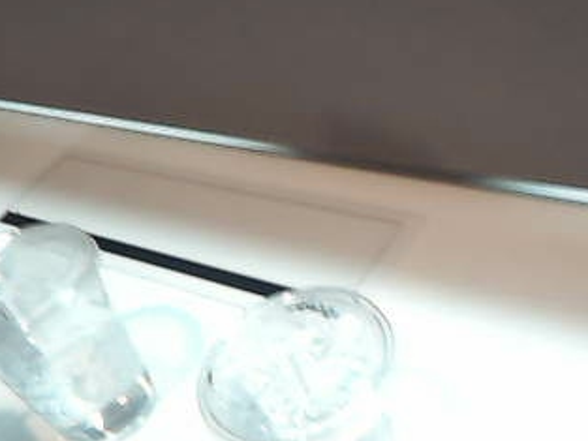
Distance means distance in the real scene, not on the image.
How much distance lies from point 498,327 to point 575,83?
0.149 m

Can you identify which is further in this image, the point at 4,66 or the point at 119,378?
the point at 4,66

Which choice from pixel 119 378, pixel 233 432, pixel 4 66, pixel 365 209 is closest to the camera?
pixel 233 432

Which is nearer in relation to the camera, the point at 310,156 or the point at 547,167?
the point at 547,167

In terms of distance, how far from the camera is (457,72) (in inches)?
20.95

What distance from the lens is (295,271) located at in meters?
0.607

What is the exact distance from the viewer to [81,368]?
0.493 m

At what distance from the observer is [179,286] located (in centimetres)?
63.5

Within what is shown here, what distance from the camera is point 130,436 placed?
0.535 metres

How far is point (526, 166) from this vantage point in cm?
55.8

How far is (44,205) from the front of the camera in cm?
78.3

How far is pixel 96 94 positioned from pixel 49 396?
37.8cm

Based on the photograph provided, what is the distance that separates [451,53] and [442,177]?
13.1 cm

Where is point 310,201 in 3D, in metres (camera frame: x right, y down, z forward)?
(0.013, -0.014, 0.663)

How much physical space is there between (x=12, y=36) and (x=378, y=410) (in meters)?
0.577

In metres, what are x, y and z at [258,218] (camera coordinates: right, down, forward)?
(-0.028, -0.001, 0.667)

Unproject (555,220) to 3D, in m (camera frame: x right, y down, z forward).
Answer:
(0.174, 0.000, 0.565)

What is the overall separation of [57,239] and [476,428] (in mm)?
260

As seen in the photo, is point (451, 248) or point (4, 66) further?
point (4, 66)

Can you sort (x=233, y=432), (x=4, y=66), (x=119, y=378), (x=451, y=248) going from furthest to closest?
(x=4, y=66) → (x=451, y=248) → (x=119, y=378) → (x=233, y=432)

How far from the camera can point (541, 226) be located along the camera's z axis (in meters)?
0.564

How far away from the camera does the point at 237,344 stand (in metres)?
0.413

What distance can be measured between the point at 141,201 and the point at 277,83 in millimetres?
175
